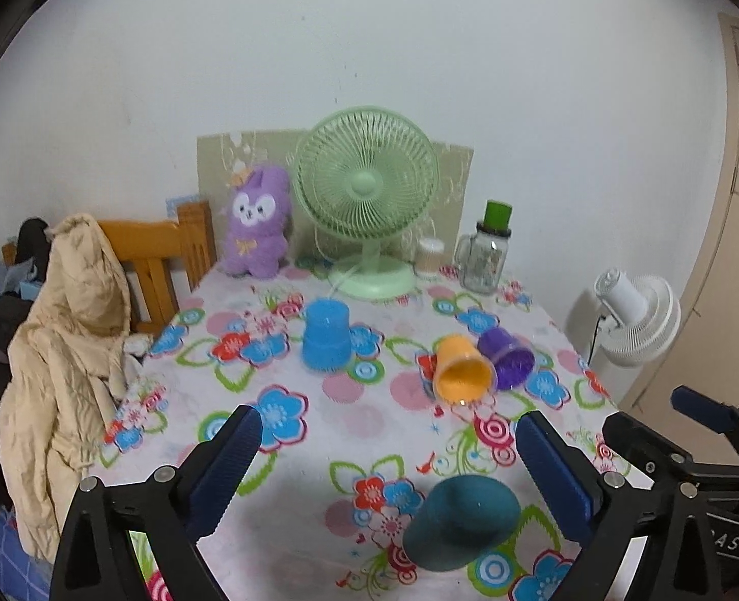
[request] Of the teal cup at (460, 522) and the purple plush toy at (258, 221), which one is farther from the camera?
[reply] The purple plush toy
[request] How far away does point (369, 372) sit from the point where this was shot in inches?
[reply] 16.0 inches
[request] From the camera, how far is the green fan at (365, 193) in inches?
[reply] 16.9 inches
